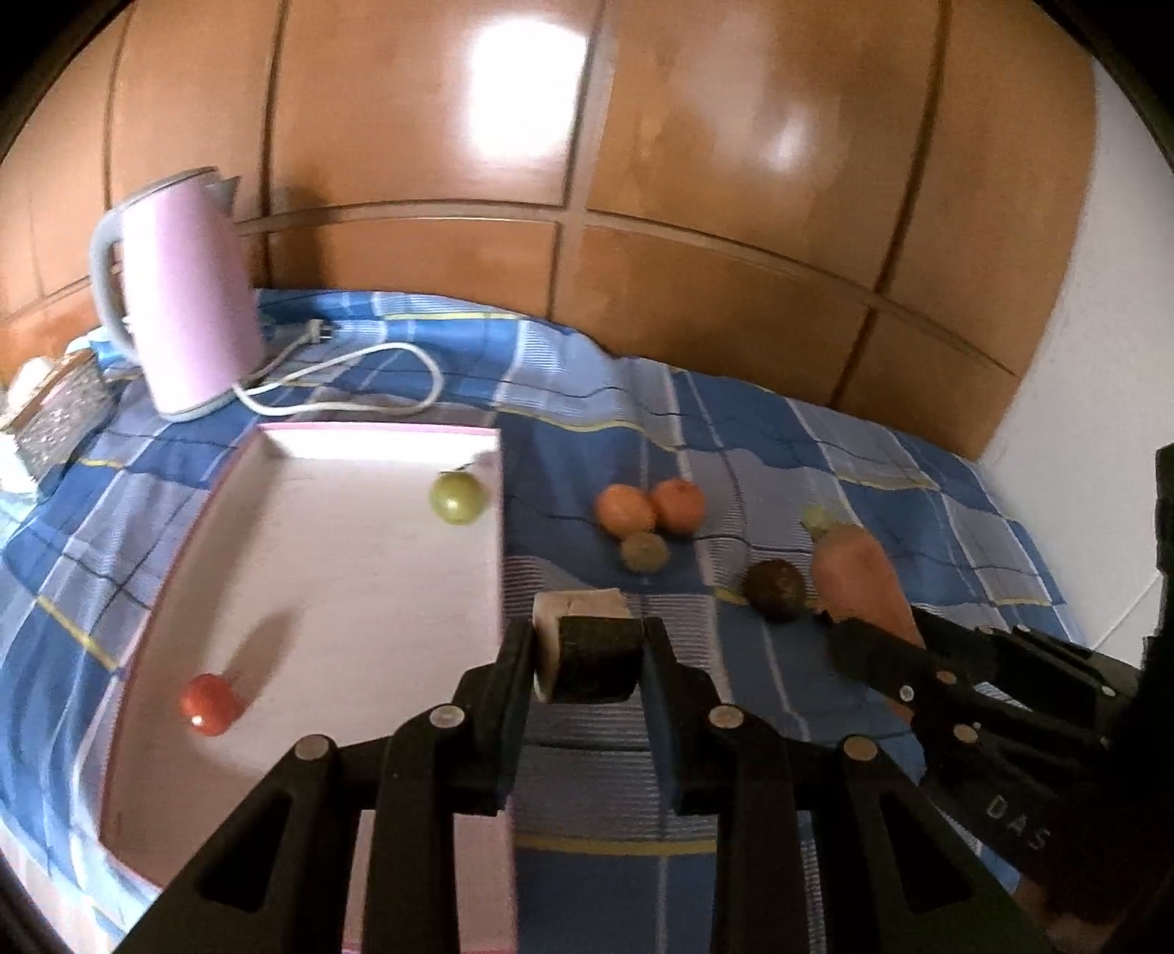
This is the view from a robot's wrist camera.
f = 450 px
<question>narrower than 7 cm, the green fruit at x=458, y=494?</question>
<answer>Yes</answer>
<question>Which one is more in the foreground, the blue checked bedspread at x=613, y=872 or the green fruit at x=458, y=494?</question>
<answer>The blue checked bedspread is closer.</answer>
